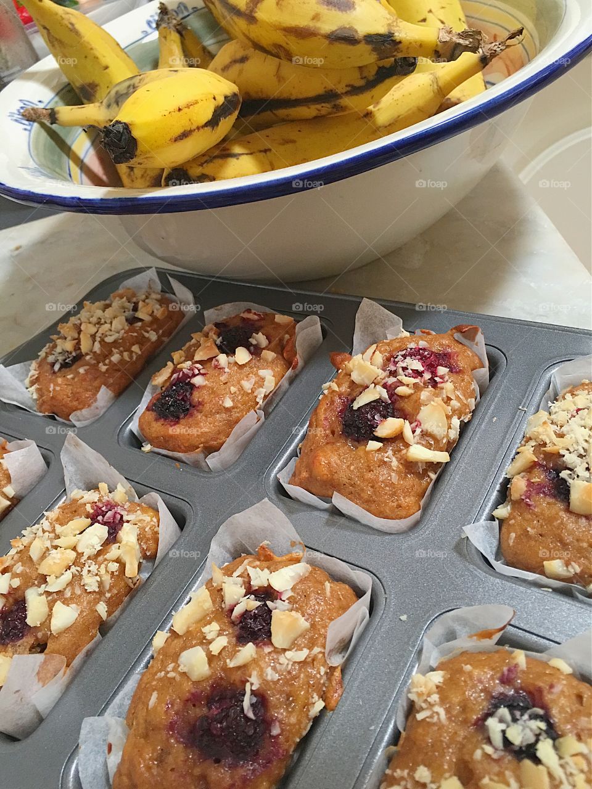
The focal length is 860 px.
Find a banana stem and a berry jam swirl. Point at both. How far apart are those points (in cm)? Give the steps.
Banana stem: at (68, 115), depth ≈ 35.9 cm
Berry jam swirl: at (224, 727), depth ≈ 26.5 cm
Gap in the image plane ≈ 23.0 cm
Depth gap = 35.9 - 26.5 = 9.4 cm
Distance = sqrt(gap in the image plane^2 + depth gap^2) = sqrt(23.0^2 + 9.4^2) = 24.8 cm
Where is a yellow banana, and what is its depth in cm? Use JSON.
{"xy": [336, 129], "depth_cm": 35.3}
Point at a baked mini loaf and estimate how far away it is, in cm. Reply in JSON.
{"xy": [389, 422], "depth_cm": 31.7}
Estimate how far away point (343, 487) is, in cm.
31.4
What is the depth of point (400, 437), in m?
0.316
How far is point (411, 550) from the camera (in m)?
0.300
